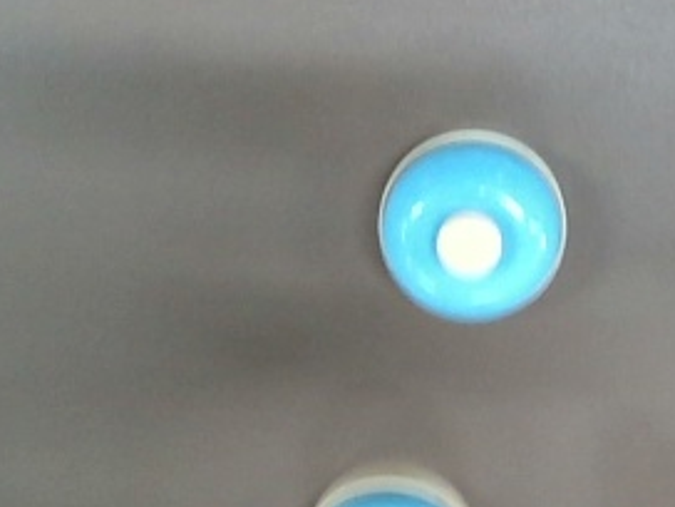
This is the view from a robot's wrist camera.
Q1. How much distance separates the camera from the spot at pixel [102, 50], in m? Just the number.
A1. 0.338

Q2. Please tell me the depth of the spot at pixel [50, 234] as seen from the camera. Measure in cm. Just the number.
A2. 35.5

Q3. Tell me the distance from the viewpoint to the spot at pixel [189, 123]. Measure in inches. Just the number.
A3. 13.3

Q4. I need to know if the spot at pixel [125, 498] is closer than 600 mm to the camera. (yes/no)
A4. Yes.

